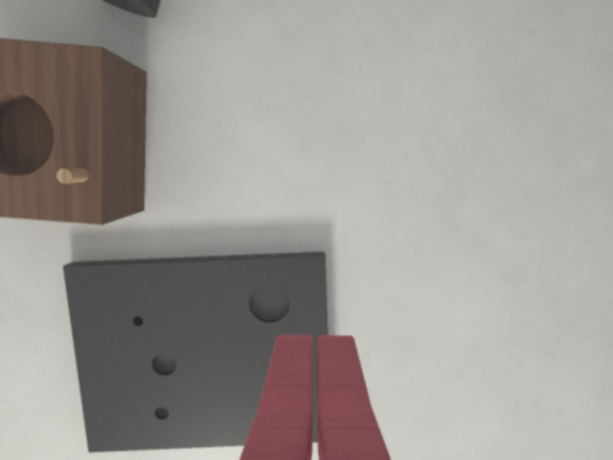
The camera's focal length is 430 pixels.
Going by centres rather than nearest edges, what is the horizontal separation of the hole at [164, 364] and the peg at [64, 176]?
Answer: 0.125 metres
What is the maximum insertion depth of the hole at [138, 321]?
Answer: 0.009 metres
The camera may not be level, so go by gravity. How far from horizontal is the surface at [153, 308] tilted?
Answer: 0°
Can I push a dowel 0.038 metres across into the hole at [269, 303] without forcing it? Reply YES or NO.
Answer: NO
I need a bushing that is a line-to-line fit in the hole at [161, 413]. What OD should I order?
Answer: 0.009 metres
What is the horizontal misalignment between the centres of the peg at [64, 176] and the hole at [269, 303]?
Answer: 0.120 metres
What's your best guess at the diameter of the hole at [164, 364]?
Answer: 0.016 metres
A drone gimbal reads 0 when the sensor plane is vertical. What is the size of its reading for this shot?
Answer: 80°
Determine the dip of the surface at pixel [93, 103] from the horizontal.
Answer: 0°
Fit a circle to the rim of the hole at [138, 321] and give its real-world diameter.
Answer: 0.007 metres
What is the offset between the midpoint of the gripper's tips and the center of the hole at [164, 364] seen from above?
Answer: 0.120 metres
